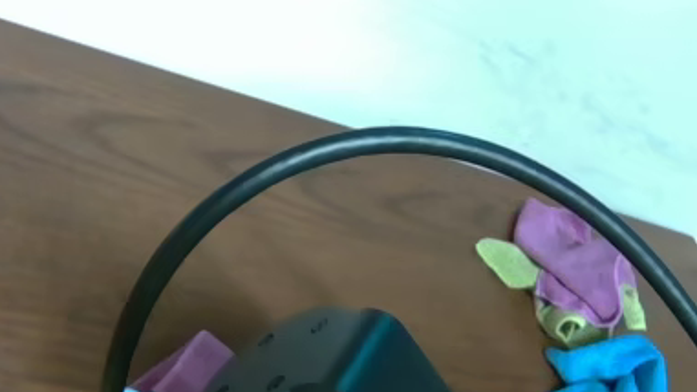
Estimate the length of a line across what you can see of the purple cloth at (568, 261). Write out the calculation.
True span ~ 14.2 cm
Edges: (514, 234), (621, 288)
Apparent span = sqrt((621 - 514)**2 + (288 - 234)**2) = 120 px
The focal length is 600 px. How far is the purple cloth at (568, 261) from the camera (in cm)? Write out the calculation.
Depth = focal length * true span / apparent span = 600 * 14.2 / 120 = 71.0 cm
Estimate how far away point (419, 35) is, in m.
0.63
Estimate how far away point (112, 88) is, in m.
0.54
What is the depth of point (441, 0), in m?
0.60
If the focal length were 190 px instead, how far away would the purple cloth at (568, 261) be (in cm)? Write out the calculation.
Depth = focal length * true span / apparent span = 190 * 14.2 / 120 = 22.5 cm
